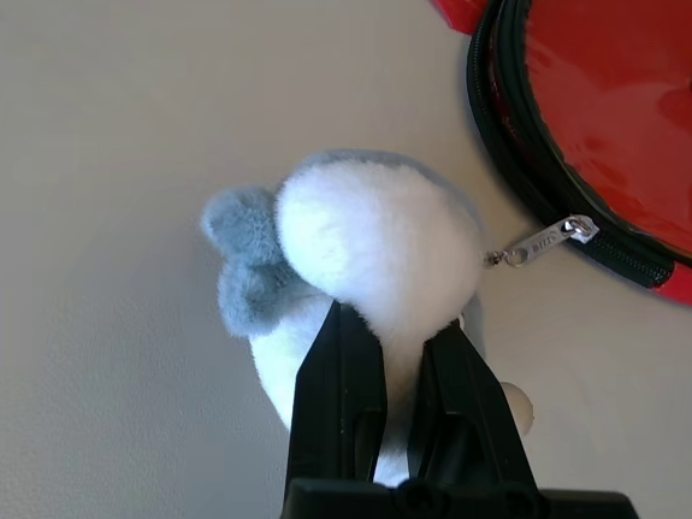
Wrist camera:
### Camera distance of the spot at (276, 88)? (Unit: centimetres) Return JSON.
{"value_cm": 18.9}

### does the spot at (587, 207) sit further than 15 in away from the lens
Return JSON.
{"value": false}

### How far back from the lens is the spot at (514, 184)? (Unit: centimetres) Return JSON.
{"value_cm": 18.8}

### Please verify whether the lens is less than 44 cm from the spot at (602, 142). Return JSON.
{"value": true}

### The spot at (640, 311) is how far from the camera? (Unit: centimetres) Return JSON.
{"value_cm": 18.9}

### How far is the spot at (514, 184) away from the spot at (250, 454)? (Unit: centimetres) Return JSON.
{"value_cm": 13.8}

